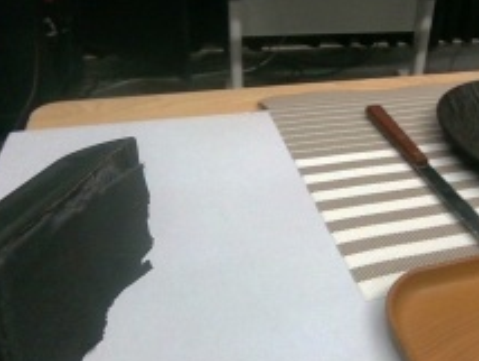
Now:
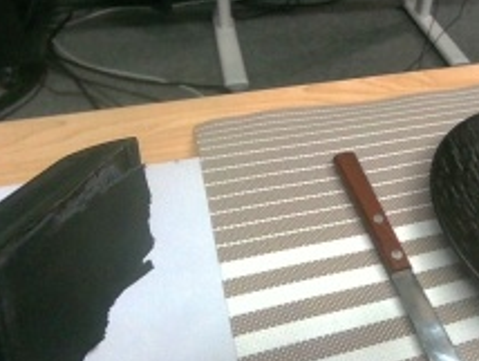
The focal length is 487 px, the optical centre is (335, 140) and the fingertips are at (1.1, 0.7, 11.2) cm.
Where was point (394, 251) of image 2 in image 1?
[416, 151]
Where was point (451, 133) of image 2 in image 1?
[448, 92]
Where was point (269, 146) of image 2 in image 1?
[316, 106]
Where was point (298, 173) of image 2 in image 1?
[339, 119]
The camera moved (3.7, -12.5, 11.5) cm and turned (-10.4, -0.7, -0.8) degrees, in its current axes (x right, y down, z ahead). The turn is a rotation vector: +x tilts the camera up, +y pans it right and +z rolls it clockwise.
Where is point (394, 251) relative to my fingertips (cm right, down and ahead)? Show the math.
In image 1: (416, 151)
Lens distortion: small
With the camera's turn undone = (416, 151) rotated by (10.4, 0.7, 0.8) degrees = (424, 63)
Parallax in y = 63 - 251 = -188 px
Pixels from centre = 63 - 140 = -77 px
Depth = (focal length * move down - pixels from centre * move ahead) / parallax = (487 * (-12.5) - (-77) * 11.5) / (-188) = (-6087.5 - (-885.5)) / (-188) = -5202 / (-188) = 27.7 cm
Right of the camera = (x - centre x) * depth / focal length = (394 - 335) * 27.7 / 487 = 3.4 cm
Down from the camera = (y - centre y) * depth / focal length = (251 - 140) * 27.7 / 487 = 6.3 cm
Offset = (right, down, depth) - fingertips = (3.4, 6.3, 27.7) - (1.1, 0.7, 11.2) = (2.3, 5.6, 16.5) cm
Between the fingers? no
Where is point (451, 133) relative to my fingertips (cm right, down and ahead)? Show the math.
In image 1: (448, 92)
Lens distortion: small
With the camera's turn undone = (448, 92) rotated by (10.4, 0.7, 0.8) degrees = (460, 2)
Parallax in y = 2 - 133 = -131 px
Pixels from centre = 2 - 140 = -138 px
Depth = (focal length * move down - pixels from centre * move ahead) / parallax = (487 * (-12.5) - (-138) * 11.5) / (-131) = (-6087.5 - (-1587)) / (-131) = -4500.5 / (-131) = 34.4 cm
Right of the camera = (x - centre x) * depth / focal length = (451 - 335) * 34.4 / 487 = 8.2 cm
Down from the camera = (y - centre y) * depth / focal length = (133 - 140) * 34.4 / 487 = -0.5 cm
Offset = (right, down, depth) - fingertips = (8.2, -0.5, 34.4) - (1.1, 0.7, 11.2) = (7.1, -1.2, 23.2) cm
Between the fingers? no
